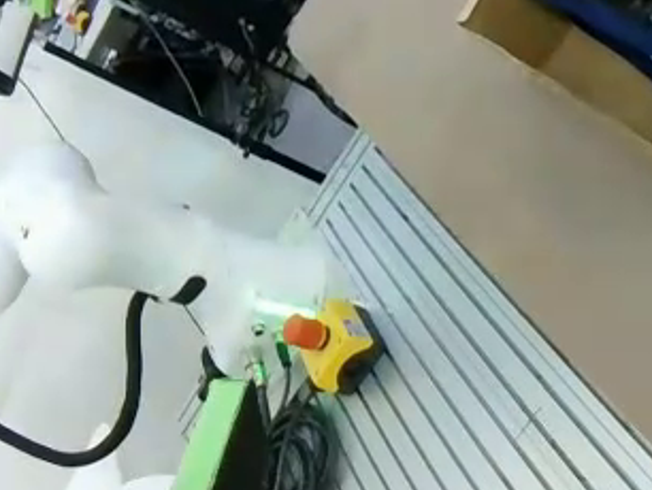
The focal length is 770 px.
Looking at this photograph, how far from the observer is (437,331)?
812mm

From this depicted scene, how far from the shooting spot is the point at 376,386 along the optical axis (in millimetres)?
861

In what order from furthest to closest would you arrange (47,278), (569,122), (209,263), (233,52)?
(233,52) → (209,263) → (47,278) → (569,122)

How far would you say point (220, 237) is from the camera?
916mm

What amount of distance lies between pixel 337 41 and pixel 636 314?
0.552 m

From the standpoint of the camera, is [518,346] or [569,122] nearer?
[569,122]

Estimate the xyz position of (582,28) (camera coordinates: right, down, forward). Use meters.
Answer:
(0.190, -0.161, 0.538)

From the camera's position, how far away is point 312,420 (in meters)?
0.911

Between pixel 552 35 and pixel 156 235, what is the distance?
486mm

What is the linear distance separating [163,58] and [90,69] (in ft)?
7.734

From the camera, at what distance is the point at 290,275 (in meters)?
0.944

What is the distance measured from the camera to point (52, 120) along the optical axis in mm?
1105

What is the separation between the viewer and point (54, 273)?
2.586 feet

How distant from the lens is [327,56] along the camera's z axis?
35.45 inches

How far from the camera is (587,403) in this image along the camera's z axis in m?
0.630

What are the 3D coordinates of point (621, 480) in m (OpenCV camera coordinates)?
(0.232, 0.196, 0.576)

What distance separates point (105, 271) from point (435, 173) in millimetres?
380

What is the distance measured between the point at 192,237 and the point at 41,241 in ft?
0.601

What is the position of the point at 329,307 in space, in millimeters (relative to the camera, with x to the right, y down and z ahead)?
(3, 72, 885)

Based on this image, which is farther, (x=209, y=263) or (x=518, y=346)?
(x=209, y=263)

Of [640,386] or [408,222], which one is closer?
[640,386]

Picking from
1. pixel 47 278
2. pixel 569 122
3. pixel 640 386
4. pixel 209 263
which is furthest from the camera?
pixel 209 263

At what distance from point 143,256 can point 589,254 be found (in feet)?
1.681
